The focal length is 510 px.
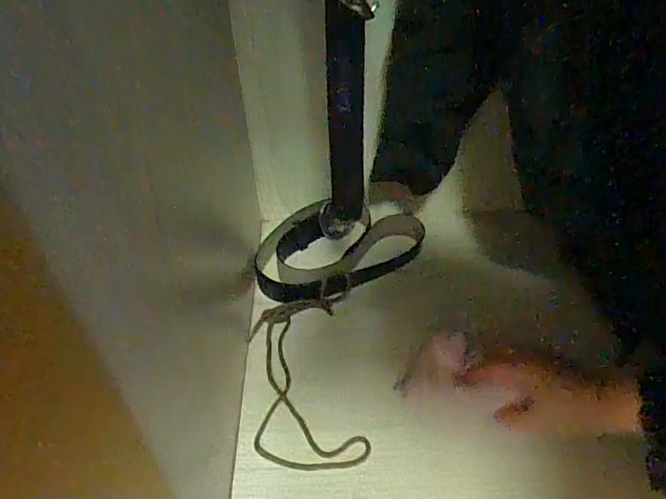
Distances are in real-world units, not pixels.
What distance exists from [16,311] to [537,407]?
72.0 cm

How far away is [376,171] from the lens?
0.727 m

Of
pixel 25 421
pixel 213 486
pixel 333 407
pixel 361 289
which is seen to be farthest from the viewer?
pixel 213 486

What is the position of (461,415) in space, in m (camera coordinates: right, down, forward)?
(0.130, 0.168, 0.510)

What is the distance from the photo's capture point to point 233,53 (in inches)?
19.78

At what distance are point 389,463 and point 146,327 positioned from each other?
1.641ft

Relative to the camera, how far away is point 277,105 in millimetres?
608

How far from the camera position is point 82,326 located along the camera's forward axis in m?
0.800

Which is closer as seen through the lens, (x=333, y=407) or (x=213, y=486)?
(x=333, y=407)

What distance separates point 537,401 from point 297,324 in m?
0.297

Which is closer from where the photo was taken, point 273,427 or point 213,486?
point 273,427

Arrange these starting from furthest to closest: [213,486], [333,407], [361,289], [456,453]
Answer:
[213,486] > [361,289] > [333,407] > [456,453]

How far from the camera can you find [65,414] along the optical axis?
0.820 m

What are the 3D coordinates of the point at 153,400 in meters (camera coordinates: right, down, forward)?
(-0.310, 0.261, 0.875)

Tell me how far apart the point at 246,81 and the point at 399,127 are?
21.5cm

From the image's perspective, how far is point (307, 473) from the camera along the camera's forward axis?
0.500 metres

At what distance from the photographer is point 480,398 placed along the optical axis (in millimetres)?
505

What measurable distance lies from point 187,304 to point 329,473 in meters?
0.422

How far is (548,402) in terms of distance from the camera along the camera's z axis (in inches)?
18.21

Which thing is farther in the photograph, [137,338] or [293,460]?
[137,338]

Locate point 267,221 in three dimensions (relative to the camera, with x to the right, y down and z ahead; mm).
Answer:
(-104, -45, 808)

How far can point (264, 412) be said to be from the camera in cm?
54.3

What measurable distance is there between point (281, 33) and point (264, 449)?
0.409m
